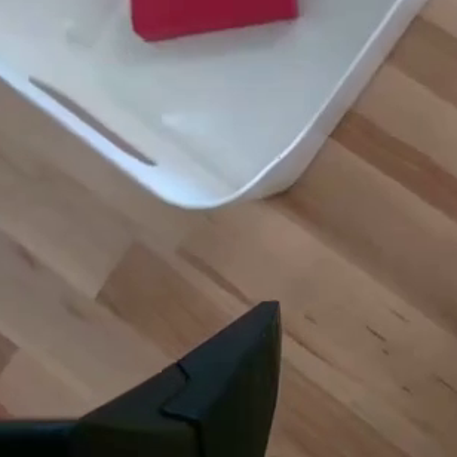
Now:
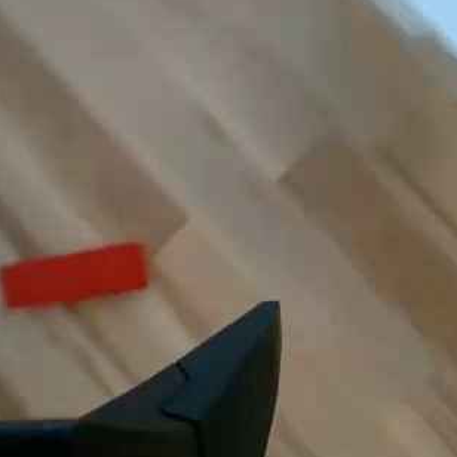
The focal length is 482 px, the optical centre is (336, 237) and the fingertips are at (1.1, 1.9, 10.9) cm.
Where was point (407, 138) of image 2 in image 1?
[203, 235]
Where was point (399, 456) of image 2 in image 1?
out of view
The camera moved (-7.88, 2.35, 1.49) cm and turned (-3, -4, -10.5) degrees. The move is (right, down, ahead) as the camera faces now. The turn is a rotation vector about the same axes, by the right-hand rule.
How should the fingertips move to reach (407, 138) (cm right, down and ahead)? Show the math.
Match in image 1: (203, 235)
Lens distortion: small
Without the rotation = (203, 235) rotated by (3, 4, 10.5) degrees = (243, 189)
Shift in x = 243 - 407 = -164 px
Pixels from centre = 243 - 336 = -93 px
Depth = (focal length * move right - pixels from centre * move ahead) / shift = (482 * (-7.88) - (-93) * 1.49) / (-164) = (-3798.16 - (-138.57)) / (-164) = -3659.59 / (-164) = 22.3 cm
Right of the camera = (x - centre x) * depth / focal length = (407 - 336) * 22.3 / 482 = 3.3 cm
Down from the camera = (y - centre y) * depth / focal length = (138 - 237) * 22.3 / 482 = -4.6 cm
From the fingertips = (right, down, depth) - fingertips = (3.3, -4.6, 22.3) - (1.1, 1.9, 10.9) = (2.2, -6.5, 11.4) cm
Would the fingertips close on that exact spot? no
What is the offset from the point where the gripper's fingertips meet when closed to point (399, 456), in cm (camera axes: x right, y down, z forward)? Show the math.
Match in image 1: out of view, so can't triangulate
Estimated depth: about 22.9 cm
Right of the camera = (x - centre x) * depth / focal length = (399 - 336) * 22.9 / 482 = 3.0 cm
Down from the camera = (y - centre y) * depth / focal length = (456 - 237) * 22.9 / 482 = 10.4 cm
From the fingertips = (right, down, depth) - fingertips = (3.0, 10.4, 22.9) - (1.1, 1.9, 10.9) = (1.9, 8.5, 12.0) cm
Would the fingertips close on that exact spot? no
